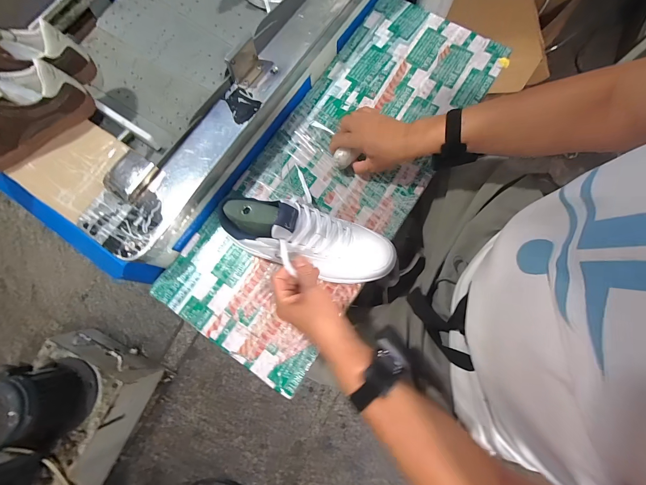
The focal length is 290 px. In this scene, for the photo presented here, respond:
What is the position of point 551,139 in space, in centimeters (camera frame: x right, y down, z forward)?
(29.5, -13.3, 37.6)

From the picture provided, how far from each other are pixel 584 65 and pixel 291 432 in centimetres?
229.5

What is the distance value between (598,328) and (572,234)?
86 mm

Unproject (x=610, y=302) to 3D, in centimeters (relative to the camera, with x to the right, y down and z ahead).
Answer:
(24.1, 5.0, 24.5)

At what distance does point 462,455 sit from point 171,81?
0.798 m

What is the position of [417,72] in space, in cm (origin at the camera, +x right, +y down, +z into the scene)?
(20.2, -36.2, 62.3)

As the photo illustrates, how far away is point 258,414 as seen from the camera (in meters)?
1.107

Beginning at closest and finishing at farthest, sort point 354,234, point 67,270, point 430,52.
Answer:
point 354,234 → point 430,52 → point 67,270

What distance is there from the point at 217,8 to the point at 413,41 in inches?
17.09

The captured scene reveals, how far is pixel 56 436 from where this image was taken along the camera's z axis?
0.850 m

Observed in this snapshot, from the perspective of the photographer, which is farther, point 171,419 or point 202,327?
point 171,419

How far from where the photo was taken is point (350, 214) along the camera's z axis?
0.557 metres

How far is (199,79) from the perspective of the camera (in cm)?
60.7

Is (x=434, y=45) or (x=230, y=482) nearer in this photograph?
(x=434, y=45)

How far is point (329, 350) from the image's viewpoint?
0.360m

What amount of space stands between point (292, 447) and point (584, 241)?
3.843ft

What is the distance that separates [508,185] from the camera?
50.8cm

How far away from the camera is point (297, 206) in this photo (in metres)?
0.441

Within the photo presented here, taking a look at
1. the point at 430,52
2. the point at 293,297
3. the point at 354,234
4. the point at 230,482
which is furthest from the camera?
the point at 230,482

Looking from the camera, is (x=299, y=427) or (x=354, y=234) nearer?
(x=354, y=234)

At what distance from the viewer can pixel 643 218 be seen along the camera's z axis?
0.211 metres

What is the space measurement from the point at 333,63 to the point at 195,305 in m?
0.573

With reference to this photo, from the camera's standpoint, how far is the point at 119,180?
19.10 inches
